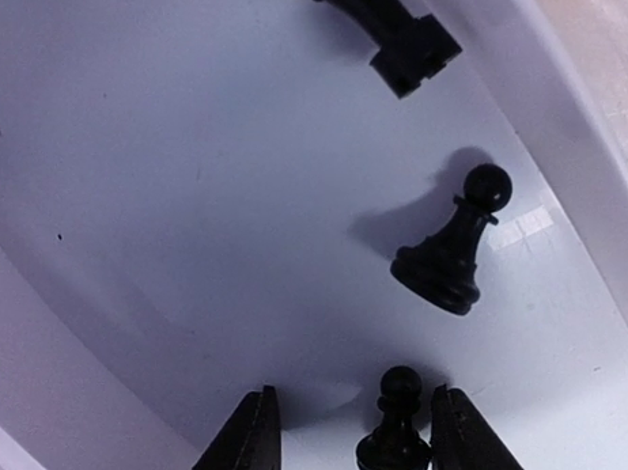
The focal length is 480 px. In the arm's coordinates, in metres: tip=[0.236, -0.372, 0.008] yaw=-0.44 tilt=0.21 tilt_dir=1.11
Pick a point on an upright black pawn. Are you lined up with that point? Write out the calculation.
Upright black pawn: at (394, 440)
Going straight down, the gripper lands at: (354, 409)
Offset right in the picture ≈ 0.008 m
Offset up in the picture ≈ -0.004 m
Picture right, in the arm's axes = (cos(yaw), sin(yaw)) = (cos(-0.44), sin(-0.44)) = (0.905, -0.426)
Picture up, in the arm's axes = (-sin(yaw), cos(yaw)) = (0.426, 0.905)
Move = offset right · picture right + offset up · picture up = 0.008 · (0.905, -0.426) + (-0.004) · (0.426, 0.905) = (0.006, -0.007) m
New position = tip + move = (0.236, -0.372) + (0.006, -0.007) = (0.242, -0.379) m
Distance to move = √(0.006² + (-0.007)²) = 0.009 m
Lined up (within 0.02 m)? 0.009 < 0.02, so yes
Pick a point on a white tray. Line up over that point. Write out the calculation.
White tray: at (116, 160)
Going straight down, the gripper lands at: (354, 409)
Offset right in the picture ≈ -0.043 m
Offset up in the picture ≈ 0.056 m
Picture right, in the arm's axes = (cos(yaw), sin(yaw)) = (cos(-0.44), sin(-0.44)) = (0.905, -0.426)
Picture up, in the arm's axes = (-sin(yaw), cos(yaw)) = (0.426, 0.905)
Move = offset right · picture right + offset up · picture up = -0.043 · (0.905, -0.426) + 0.056 · (0.426, 0.905) = (-0.015, 0.069) m
New position = tip + move = (0.236, -0.372) + (-0.015, 0.069) = (0.221, -0.303) m
Distance to move = √((-0.015)² + 0.069²) = 0.071 m
Lined up before the move (within 0.02 m)? 0.071 ≥ 0.02, so no
